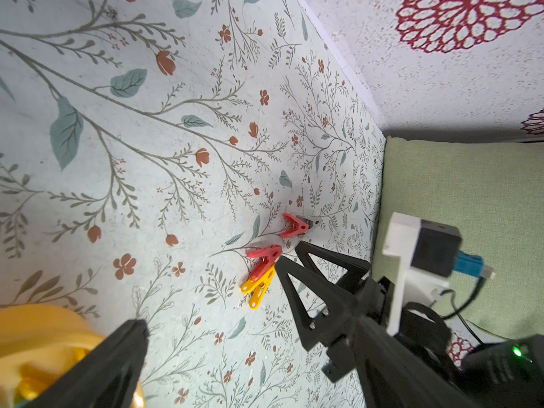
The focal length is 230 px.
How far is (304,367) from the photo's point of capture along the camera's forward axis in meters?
0.387

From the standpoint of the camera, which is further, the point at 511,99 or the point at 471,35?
the point at 511,99

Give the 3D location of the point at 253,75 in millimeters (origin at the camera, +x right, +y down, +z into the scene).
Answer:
(-21, -133, 249)

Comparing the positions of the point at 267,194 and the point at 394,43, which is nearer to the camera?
the point at 267,194

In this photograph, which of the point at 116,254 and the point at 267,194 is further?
the point at 267,194

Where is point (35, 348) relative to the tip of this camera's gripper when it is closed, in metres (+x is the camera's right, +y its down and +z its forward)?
(-0.085, 0.003, -0.013)

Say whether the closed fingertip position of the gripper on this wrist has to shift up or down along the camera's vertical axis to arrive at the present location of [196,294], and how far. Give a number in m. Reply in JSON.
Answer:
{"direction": "down", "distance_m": 0.031}

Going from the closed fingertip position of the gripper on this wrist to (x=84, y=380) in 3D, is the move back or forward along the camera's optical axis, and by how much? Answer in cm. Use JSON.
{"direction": "back", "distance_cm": 3.7}

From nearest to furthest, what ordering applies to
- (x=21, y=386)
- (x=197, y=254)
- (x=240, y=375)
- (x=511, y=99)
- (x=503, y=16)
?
(x=21, y=386) → (x=197, y=254) → (x=240, y=375) → (x=503, y=16) → (x=511, y=99)

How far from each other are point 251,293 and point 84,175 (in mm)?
203

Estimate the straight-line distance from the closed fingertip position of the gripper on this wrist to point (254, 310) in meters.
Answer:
0.198

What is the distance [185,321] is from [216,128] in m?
0.173

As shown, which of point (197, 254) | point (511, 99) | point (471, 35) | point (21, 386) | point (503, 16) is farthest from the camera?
point (511, 99)

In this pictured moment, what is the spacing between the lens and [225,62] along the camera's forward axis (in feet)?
0.720

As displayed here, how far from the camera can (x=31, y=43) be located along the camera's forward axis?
11.9cm

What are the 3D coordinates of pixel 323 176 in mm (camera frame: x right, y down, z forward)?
(82, -43, 382)

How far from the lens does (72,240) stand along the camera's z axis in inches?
5.44

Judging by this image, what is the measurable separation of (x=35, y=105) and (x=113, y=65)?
5.4cm

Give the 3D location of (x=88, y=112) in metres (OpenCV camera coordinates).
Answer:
(-0.121, -0.057, 0.141)

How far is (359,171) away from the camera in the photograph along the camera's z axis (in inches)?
19.66

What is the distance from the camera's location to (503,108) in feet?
1.661

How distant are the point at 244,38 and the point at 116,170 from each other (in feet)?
0.595

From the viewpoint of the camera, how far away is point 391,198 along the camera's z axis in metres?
0.601

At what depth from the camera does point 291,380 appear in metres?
0.359

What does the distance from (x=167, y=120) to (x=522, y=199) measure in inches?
25.96

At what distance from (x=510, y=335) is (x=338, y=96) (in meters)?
0.598

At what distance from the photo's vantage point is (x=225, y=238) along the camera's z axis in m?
0.235
